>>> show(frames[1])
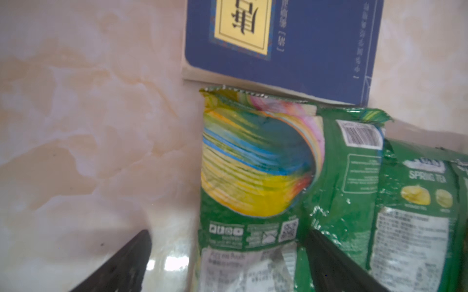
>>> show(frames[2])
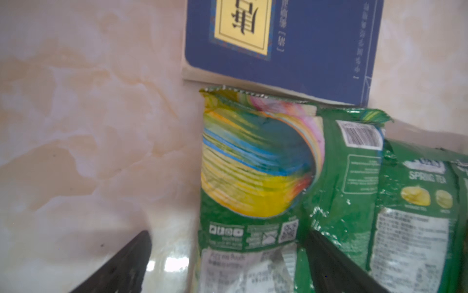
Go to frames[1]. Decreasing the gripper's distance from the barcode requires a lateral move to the right.
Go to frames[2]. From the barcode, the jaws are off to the left as seen in the photo.
